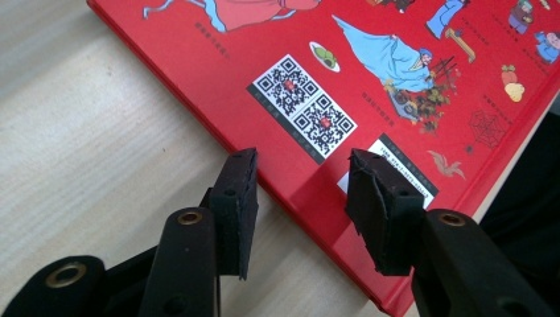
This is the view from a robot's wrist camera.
**Question:** how far away is the red book at (x=396, y=79) from the point at (x=182, y=52)
Reply in plain English.
**Answer:** 82 mm or so.

**Question:** how far away is the point at (x=281, y=225) from the point at (x=155, y=119)
Reply in plain English.
**Answer:** 71 mm or so.

**Question:** how far away is the point at (x=243, y=272) from the point at (x=275, y=134)
Reply in plain English.
**Answer:** 45 mm or so.

**Question:** how far away is the point at (x=414, y=17) from the point at (x=507, y=235)
Reply in plain English.
**Answer:** 198 mm or so.

**Question:** Camera distance of the point at (x=182, y=52)? Reply in plain English.
**Answer:** Its depth is about 96 mm.

**Question:** I'd like the distance from the camera to the red book at (x=396, y=79). Reply in plain English.
**Answer:** The camera is 114 mm from the red book at (x=396, y=79).

**Question:** Quick one: the point at (x=155, y=119) nearer the lens than the point at (x=507, y=235)?
**Answer:** Yes

**Question:** Which is nearest the camera out of the point at (x=281, y=225) and the point at (x=243, y=272)? Reply in plain English.
**Answer:** Should be the point at (x=243, y=272).

